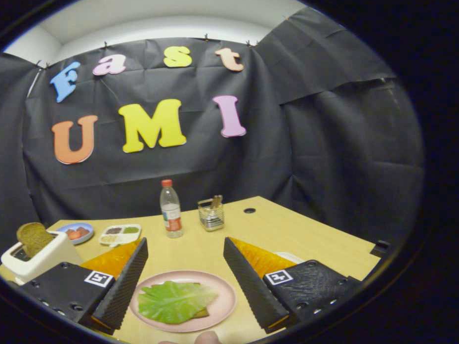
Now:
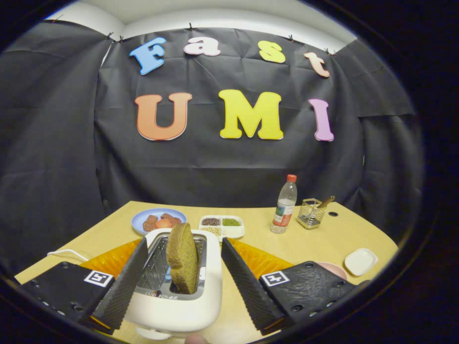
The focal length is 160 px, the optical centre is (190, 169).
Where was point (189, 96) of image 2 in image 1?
[95, 118]
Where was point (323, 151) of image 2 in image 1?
[237, 146]
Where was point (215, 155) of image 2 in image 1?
[120, 169]
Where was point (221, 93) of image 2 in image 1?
[120, 110]
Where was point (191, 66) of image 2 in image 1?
[97, 87]
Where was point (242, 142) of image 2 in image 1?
[146, 153]
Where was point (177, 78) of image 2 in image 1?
[85, 101]
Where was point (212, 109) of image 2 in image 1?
[115, 126]
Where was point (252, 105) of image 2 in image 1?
[151, 116]
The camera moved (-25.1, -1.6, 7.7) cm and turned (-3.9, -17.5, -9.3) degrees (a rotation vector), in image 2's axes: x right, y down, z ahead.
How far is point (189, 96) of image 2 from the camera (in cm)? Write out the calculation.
Match in image 1: (95, 118)
Lens distortion: too large to triangulate
Depth ≈ 80.9 cm
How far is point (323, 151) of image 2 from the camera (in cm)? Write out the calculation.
Match in image 1: (237, 146)
Lens distortion: too large to triangulate
Depth ≈ 73.3 cm
